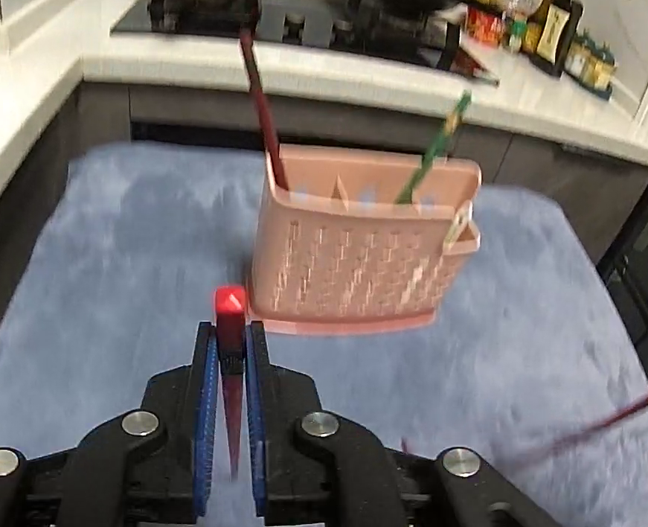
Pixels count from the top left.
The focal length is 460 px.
depth excess of the surface at (297,118) over the surface at (341,296):
0.362 meters
the surface at (168,399) z distance from camera:
0.086 meters
real distance the surface at (53,202) to the surface at (416,281):
0.544 meters
estimated depth of the surface at (416,281):
0.388 meters
depth reading for the surface at (560,149):
0.867 meters
sensor-to-surface at (595,120) distance:
0.895 meters
